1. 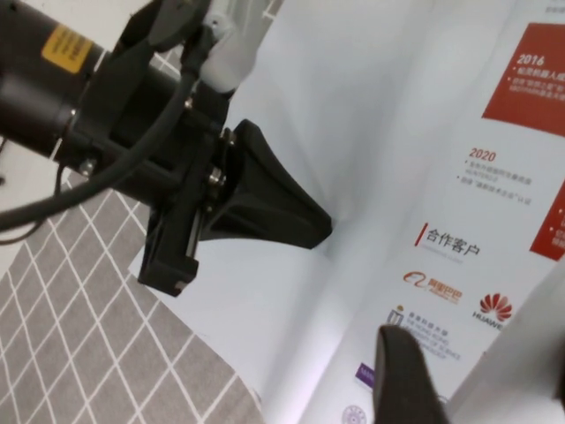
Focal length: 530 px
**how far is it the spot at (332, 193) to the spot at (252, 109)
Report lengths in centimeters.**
around 10.7cm

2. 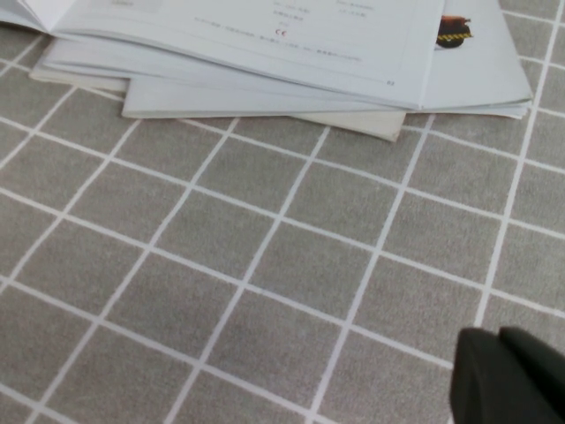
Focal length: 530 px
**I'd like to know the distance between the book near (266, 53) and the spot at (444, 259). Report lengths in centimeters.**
around 15.3cm

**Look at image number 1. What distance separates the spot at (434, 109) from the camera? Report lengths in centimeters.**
around 27.0cm

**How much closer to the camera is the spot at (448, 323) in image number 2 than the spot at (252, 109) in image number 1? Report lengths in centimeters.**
14.0cm

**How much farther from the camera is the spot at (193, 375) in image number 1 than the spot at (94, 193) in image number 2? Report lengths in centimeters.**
5.2cm

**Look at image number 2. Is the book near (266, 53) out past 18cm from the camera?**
yes

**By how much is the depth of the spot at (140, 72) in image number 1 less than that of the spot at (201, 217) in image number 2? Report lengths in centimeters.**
5.3cm

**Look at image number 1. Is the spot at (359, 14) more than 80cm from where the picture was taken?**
no

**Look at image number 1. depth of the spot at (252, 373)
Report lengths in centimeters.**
around 29.5cm

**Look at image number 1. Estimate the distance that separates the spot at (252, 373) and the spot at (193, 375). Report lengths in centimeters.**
around 5.0cm

